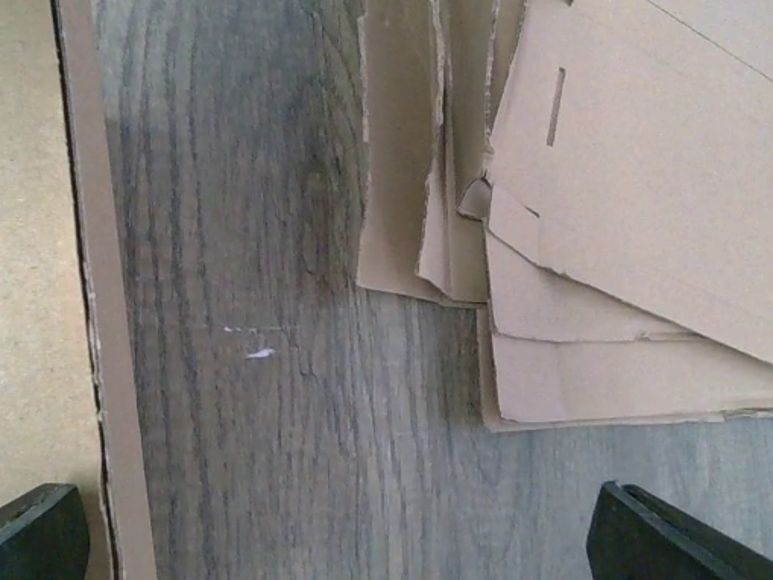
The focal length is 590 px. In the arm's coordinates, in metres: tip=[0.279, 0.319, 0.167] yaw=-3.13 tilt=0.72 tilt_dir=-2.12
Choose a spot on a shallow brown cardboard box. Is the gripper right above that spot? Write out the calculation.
Shallow brown cardboard box: at (8, 207)
Going straight down, the gripper lands at: (173, 449)
Gap right in the picture ≈ -0.052 m
Gap up in the picture ≈ 0.050 m
Picture right, in the arm's axes = (cos(yaw), sin(yaw)) = (cos(-3.13), sin(-3.13)) = (-1.000, -0.012)
Picture up, in the arm's axes = (-sin(yaw), cos(yaw)) = (0.012, -1.000)
Move = gap right * picture right + gap up * picture up = -0.052 * (-1.000, -0.012) + 0.050 * (0.012, -1.000) = (0.053, -0.049) m
Target = tip + move = (0.279, 0.319) + (0.053, -0.049) = (0.332, 0.270) m
Length of the move = sqrt(0.053^2 + (-0.049)^2) = 0.072 m
Lined up (within 0.02 m)? 0.072 >= 0.02, so no
